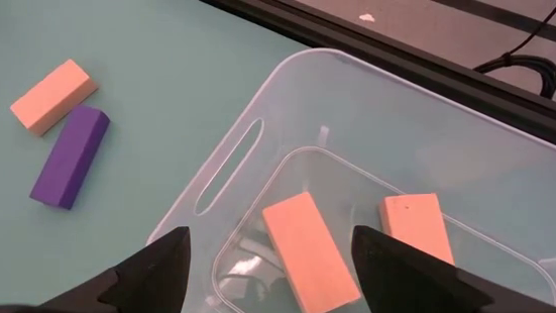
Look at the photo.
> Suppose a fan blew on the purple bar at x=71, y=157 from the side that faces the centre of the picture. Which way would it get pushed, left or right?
left
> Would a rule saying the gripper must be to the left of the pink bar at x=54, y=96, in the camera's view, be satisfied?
no
